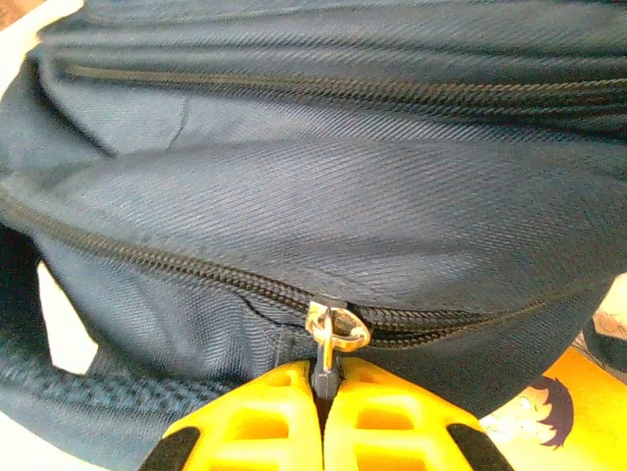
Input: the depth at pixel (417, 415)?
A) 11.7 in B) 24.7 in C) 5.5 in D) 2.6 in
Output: D
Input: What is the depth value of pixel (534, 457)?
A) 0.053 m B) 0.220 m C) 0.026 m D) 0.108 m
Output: B
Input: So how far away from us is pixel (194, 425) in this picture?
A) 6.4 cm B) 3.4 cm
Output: A
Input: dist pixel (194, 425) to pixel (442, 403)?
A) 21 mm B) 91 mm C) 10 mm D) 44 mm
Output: D
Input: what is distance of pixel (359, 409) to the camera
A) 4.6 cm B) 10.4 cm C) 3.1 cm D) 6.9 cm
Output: D
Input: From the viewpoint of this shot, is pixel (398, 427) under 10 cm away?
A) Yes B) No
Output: A
